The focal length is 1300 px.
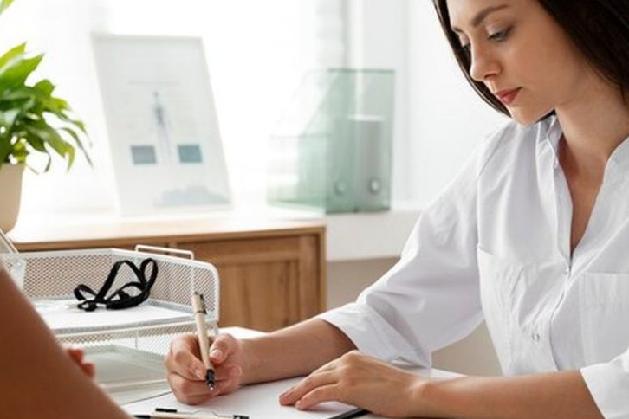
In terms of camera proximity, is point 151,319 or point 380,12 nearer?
point 151,319

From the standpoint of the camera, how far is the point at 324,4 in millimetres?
3703

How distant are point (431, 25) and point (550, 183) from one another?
76.8 inches

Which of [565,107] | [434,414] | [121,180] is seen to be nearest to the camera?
[434,414]

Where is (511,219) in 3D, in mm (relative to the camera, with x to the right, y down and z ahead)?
(269, 13, 1784)

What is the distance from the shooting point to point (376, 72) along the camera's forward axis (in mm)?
3379

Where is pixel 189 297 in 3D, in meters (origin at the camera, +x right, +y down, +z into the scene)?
(-0.17, 0.12, 1.74)

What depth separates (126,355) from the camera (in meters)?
1.63

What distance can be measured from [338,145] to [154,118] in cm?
47

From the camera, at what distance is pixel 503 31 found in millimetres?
1697

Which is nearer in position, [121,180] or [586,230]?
[586,230]

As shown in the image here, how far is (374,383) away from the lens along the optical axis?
1.45 m

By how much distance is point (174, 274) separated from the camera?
1.76 meters

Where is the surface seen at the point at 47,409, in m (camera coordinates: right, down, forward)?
(-0.18, 0.13, 0.87)

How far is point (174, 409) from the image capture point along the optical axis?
146cm

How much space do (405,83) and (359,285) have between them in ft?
2.07

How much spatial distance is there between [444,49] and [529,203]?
6.12ft

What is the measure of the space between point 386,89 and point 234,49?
18.4 inches

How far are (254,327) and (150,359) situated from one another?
54.3 inches

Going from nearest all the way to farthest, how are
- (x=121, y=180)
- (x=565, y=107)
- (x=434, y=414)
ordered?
(x=434, y=414)
(x=565, y=107)
(x=121, y=180)

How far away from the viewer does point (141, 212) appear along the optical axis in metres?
3.26

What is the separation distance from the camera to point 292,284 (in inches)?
121

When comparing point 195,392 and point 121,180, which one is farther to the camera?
point 121,180
